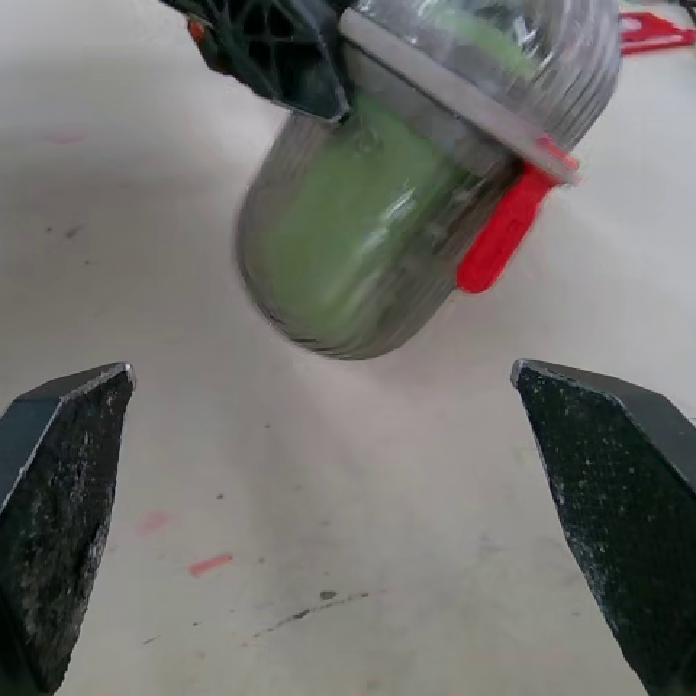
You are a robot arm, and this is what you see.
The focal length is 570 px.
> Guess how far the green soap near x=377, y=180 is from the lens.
The depth is 13.2 cm.
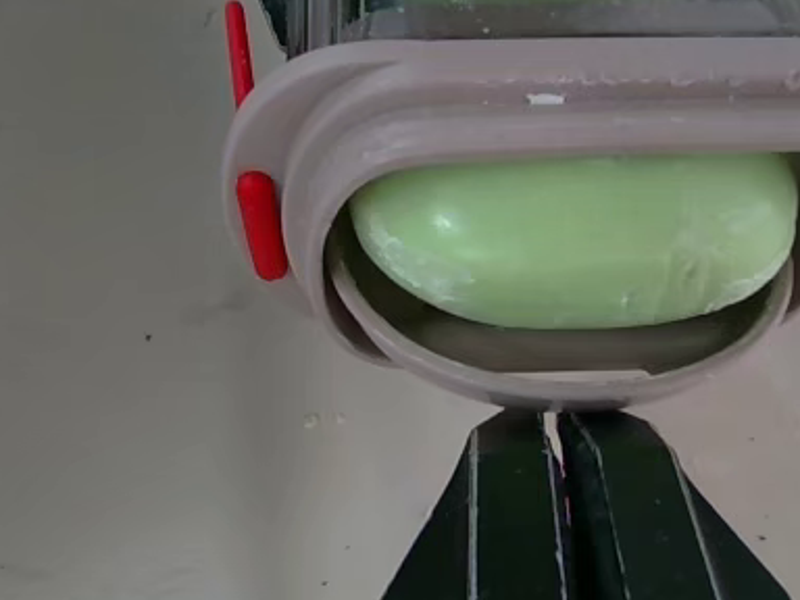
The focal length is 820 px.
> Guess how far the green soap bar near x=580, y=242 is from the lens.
The depth is 7.2 cm.
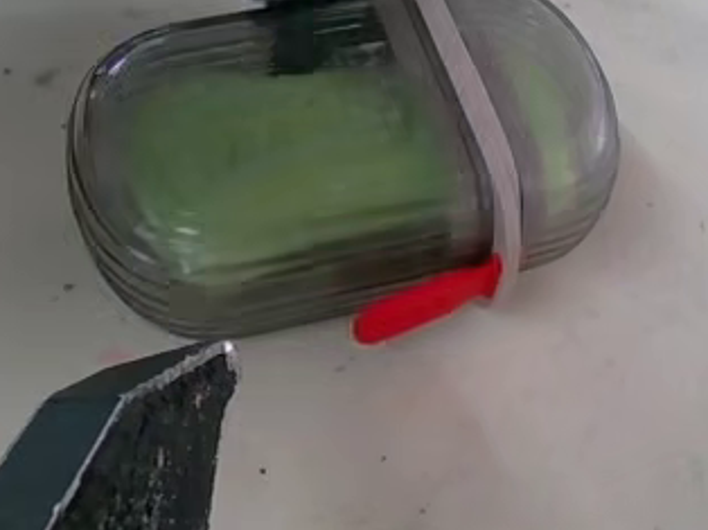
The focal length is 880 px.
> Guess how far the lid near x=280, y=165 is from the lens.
The depth is 16.5 cm.
